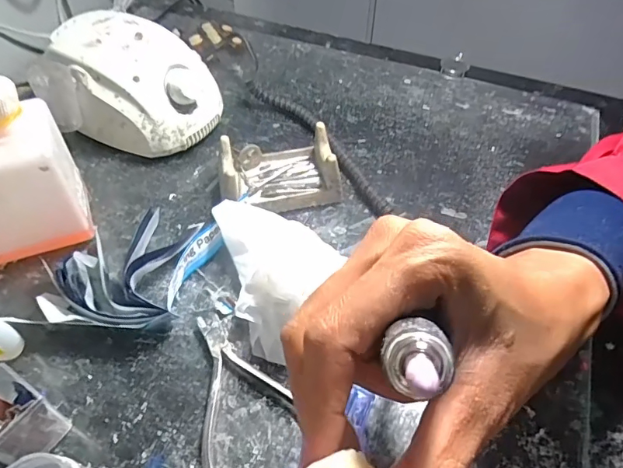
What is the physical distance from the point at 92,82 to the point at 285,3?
2.518 ft

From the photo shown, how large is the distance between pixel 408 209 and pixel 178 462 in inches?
9.82

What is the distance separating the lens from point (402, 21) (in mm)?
1099

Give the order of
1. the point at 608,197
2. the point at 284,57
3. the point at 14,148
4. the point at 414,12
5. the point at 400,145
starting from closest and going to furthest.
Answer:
the point at 608,197, the point at 14,148, the point at 400,145, the point at 284,57, the point at 414,12

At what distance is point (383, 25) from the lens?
44.27 inches

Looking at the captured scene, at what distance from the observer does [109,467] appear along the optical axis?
0.851 feet

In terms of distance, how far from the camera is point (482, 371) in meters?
0.14

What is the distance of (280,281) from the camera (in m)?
0.32

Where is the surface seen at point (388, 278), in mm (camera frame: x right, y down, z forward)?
(23, 13, 135)

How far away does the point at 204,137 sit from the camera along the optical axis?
1.431 ft

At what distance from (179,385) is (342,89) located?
344 millimetres

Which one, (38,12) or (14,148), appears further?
(38,12)

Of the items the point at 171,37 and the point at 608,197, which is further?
the point at 171,37

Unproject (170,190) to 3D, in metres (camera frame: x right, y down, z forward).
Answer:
(-0.122, -0.038, 0.398)

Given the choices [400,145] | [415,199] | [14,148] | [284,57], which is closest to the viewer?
[14,148]

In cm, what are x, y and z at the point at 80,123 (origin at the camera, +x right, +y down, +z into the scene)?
(-20.2, -9.6, 40.3)

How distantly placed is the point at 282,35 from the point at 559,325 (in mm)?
504

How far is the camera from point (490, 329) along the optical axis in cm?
14.4

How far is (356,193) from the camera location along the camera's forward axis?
0.40m

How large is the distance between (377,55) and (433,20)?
2.173ft

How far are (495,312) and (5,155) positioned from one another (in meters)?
0.29

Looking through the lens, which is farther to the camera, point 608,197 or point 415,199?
point 415,199

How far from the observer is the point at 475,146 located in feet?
1.44
